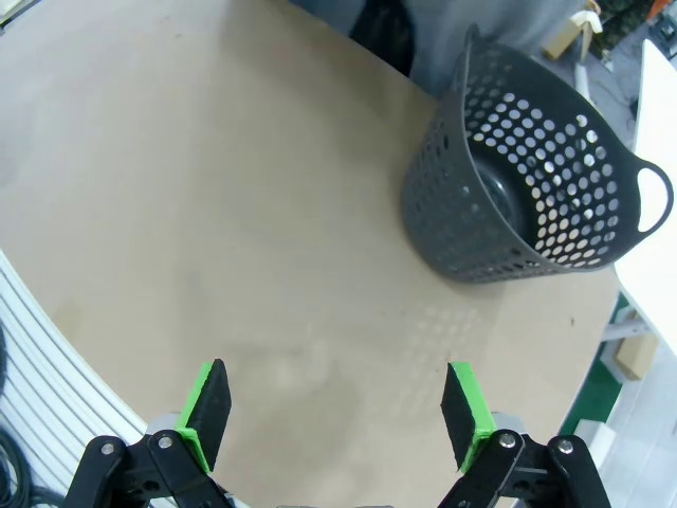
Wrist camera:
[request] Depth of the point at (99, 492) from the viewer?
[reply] about 2.6 in
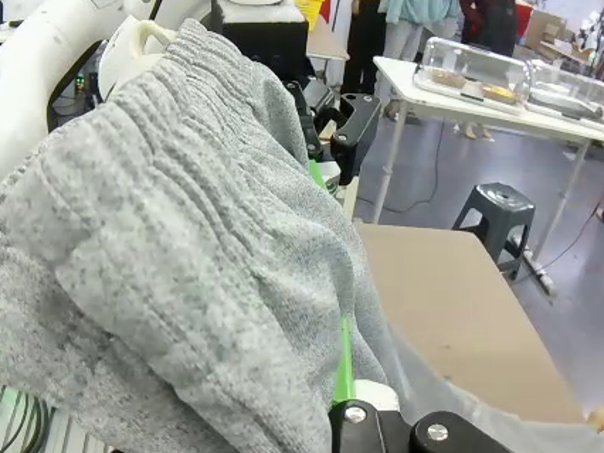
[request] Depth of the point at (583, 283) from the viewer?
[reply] about 97.4 in
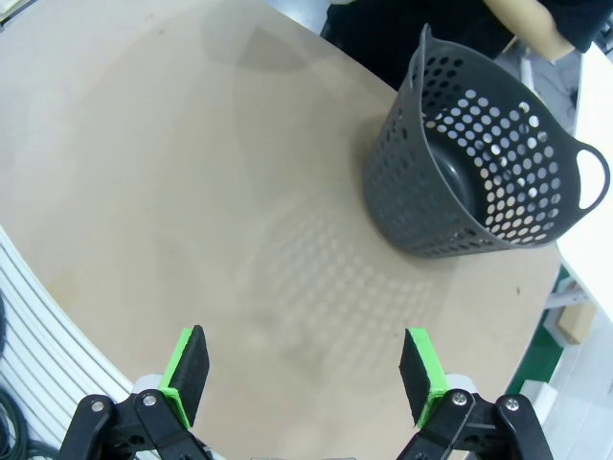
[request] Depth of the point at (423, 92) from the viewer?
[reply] about 16.3 in
